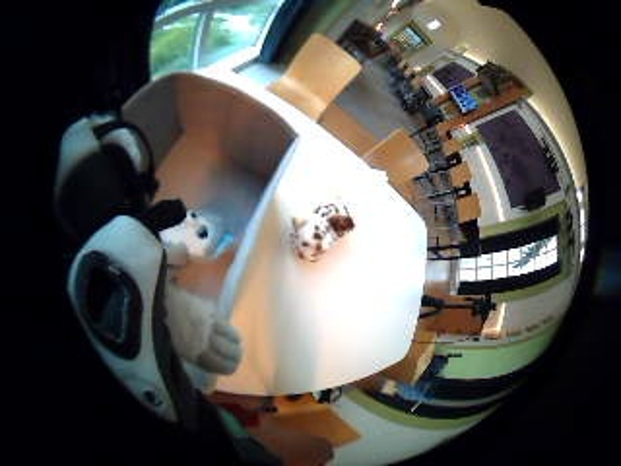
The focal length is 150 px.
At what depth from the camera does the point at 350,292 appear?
1.266ft

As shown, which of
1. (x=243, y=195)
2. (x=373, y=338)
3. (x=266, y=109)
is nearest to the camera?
(x=266, y=109)

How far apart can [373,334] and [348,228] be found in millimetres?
423

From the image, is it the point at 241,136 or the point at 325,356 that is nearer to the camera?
the point at 241,136

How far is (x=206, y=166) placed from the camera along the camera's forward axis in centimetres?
20.7

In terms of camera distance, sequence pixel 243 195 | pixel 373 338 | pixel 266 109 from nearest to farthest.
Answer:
pixel 266 109 < pixel 243 195 < pixel 373 338

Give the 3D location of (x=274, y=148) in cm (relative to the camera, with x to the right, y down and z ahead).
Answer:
(-5.8, -10.9, 19.1)

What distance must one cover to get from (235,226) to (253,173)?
10.0cm

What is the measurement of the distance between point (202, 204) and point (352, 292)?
0.413 meters

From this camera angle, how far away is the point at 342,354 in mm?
335

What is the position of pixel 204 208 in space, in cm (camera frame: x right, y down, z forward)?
(-18.1, -2.5, 20.3)

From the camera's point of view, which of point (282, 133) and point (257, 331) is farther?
point (257, 331)

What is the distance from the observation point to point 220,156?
214 mm

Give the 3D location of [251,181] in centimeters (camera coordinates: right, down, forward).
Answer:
(-11.6, -7.7, 24.6)

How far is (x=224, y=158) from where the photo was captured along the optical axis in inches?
8.58

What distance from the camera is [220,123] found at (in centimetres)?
15.9

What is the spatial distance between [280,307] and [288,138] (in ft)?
1.008

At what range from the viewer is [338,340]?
1.115ft

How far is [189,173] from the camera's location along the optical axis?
0.190 m

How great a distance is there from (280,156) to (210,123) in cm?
12.3

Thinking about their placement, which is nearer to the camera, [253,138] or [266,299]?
[253,138]

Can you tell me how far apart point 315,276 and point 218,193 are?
270 mm

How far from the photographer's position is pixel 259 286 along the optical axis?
26.0cm
